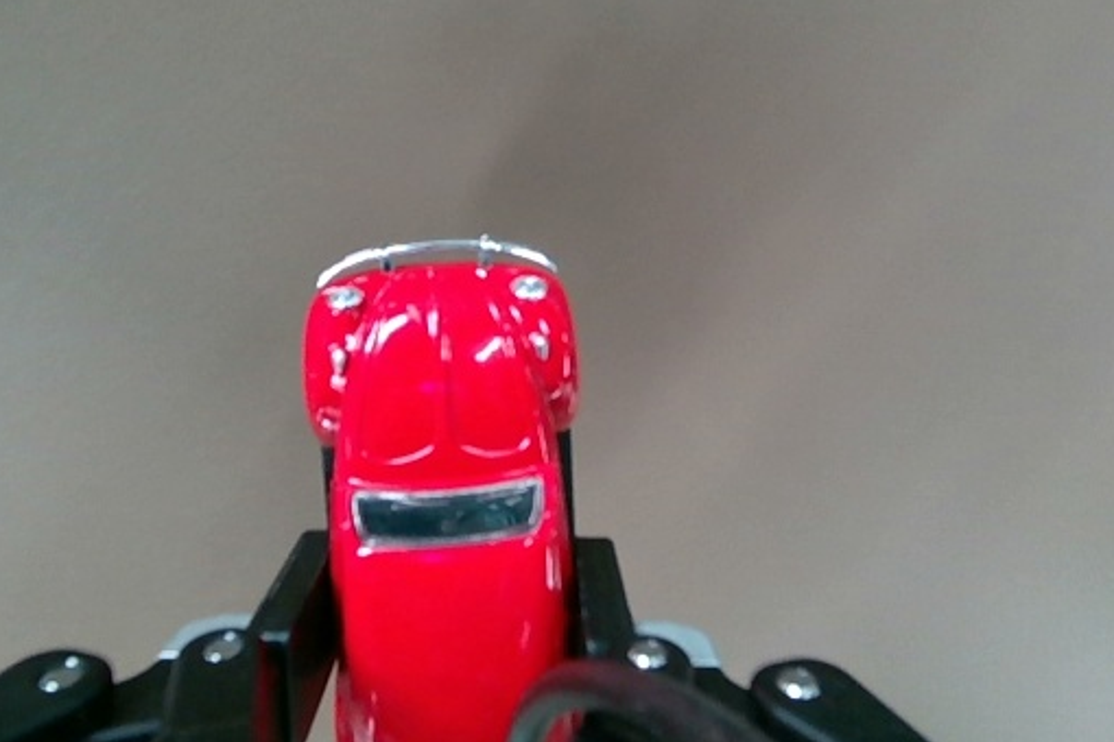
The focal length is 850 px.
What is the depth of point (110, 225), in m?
0.23
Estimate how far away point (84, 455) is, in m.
0.24
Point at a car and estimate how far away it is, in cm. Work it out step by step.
Pixel: (440, 363)
Opposite edges: (331, 526), (569, 510)
Apparent span = √((569 − 331)² + (526 − 510)²) = 239 px
Actual span ≈ 3.8 cm
Distance from the camera = focal length × actual span / apparent span = 850 × 3.8 / 239 = 13.5 cm
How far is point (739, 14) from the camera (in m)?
0.25
